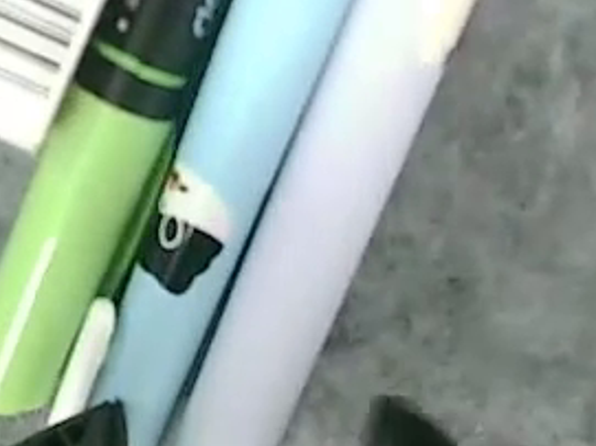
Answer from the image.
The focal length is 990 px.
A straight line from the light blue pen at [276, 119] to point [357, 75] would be 1.0 cm long.
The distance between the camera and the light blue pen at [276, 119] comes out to 11.1 cm.
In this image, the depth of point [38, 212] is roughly 11.1 cm.
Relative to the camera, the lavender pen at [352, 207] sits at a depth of 11.5 cm.
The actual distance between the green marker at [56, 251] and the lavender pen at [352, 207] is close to 3.5 cm.
